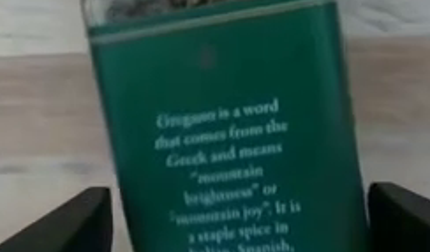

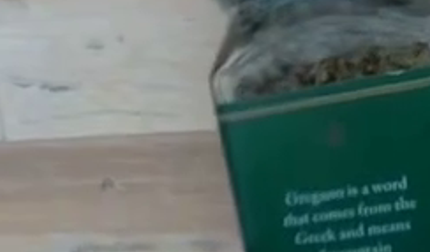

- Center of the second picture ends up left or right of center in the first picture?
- left
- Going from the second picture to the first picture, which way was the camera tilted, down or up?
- down
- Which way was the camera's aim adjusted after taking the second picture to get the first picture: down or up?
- down
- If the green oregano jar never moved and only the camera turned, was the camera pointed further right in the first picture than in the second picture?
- yes
